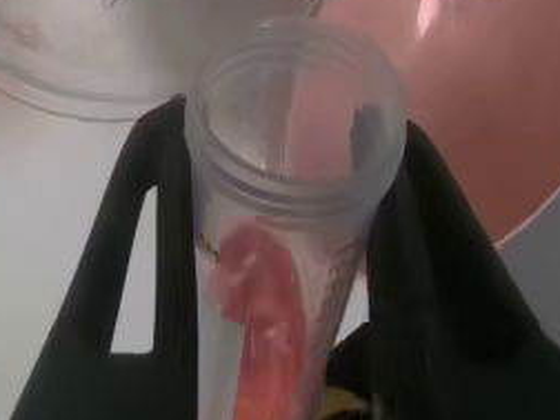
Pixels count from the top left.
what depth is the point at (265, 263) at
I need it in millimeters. 114 millimeters
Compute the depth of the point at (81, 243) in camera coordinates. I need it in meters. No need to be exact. 0.27 meters
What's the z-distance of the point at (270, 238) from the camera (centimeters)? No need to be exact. 11 centimeters
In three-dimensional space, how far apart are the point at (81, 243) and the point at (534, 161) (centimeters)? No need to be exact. 18 centimeters
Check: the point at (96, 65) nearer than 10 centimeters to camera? No
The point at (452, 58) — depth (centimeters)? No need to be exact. 29 centimeters
